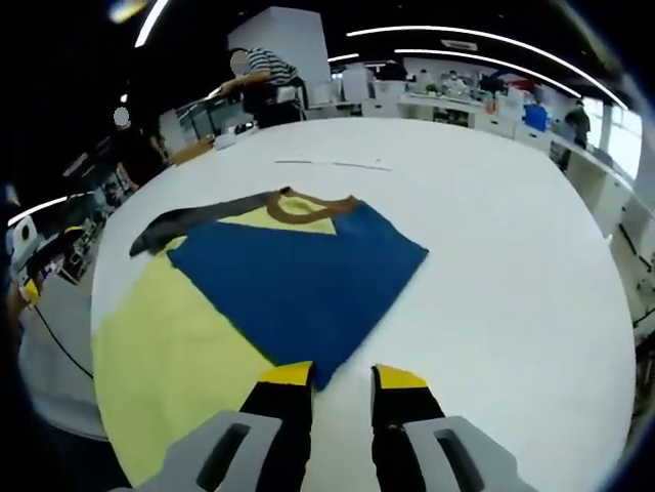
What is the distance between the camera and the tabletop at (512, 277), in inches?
Approx. 6.1 inches.

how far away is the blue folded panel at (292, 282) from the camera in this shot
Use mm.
Approx. 182 millimeters.

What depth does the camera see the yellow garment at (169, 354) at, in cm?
Approx. 14.8 centimeters.

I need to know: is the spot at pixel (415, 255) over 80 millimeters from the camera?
Yes.

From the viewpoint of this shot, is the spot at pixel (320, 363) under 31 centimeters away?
Yes.

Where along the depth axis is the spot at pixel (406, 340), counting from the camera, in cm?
Approx. 13.9 centimeters.

